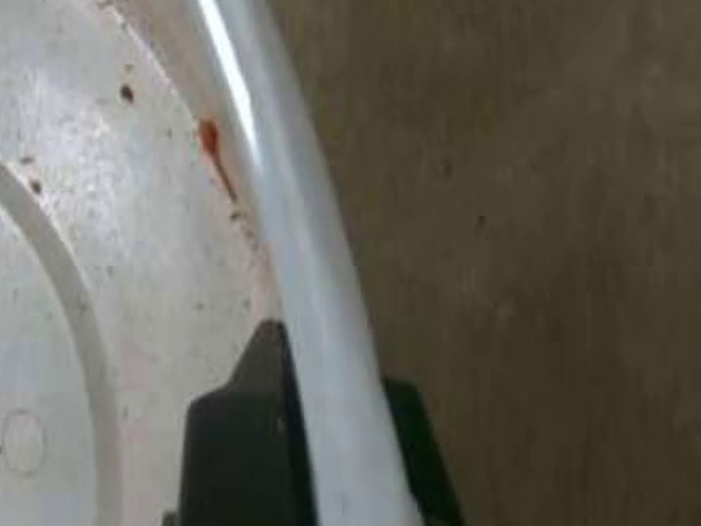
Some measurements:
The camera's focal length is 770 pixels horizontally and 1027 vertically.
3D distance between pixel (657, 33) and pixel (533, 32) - 3.6 inches
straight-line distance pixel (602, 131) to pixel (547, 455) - 8.5 inches
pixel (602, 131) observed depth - 26.4 inches
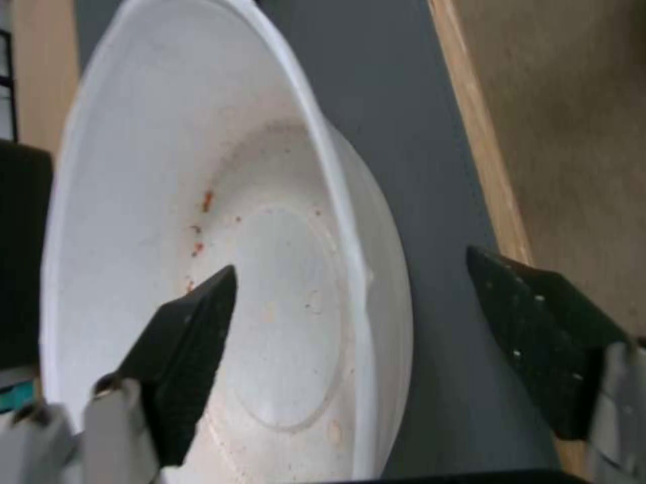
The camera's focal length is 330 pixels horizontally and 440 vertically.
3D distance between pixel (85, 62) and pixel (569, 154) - 32.9 inches
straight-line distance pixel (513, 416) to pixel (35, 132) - 24.0 inches
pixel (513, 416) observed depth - 7.2 inches
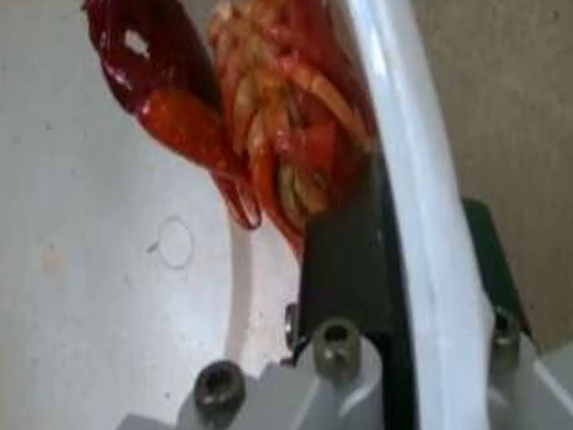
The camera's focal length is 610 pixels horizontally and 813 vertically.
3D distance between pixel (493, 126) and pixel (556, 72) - 3.2 inches
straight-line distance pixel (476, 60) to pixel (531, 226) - 6.2 inches
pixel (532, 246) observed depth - 27.2 inches
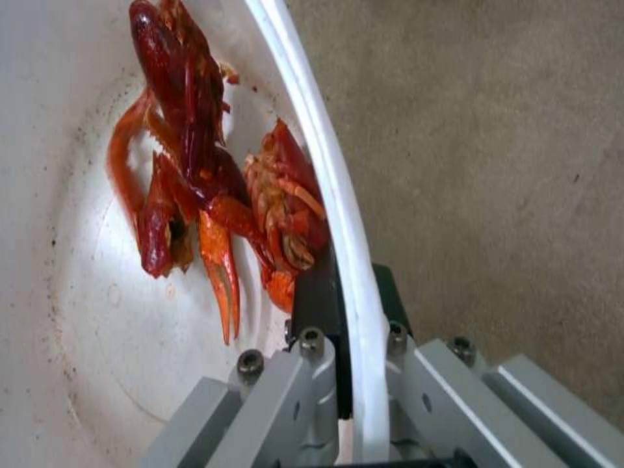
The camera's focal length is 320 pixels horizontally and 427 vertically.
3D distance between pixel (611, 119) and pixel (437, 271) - 14.1 inches
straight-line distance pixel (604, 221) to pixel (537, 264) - 4.7 inches
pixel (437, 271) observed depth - 27.4 inches
